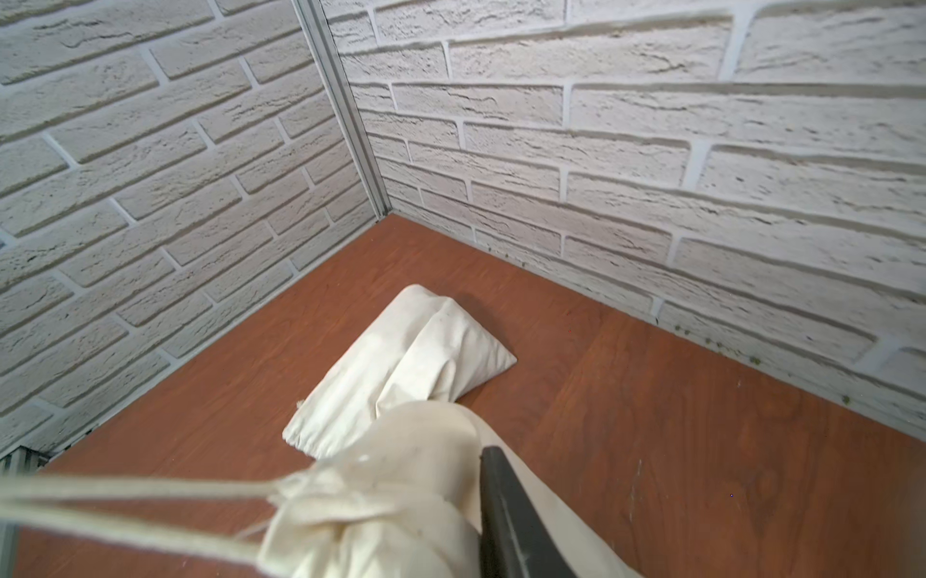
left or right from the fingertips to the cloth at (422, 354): Left
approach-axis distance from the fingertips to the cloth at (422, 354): 23.0 centimetres
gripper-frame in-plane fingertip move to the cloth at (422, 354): Left 3.0 centimetres / down 14.0 centimetres
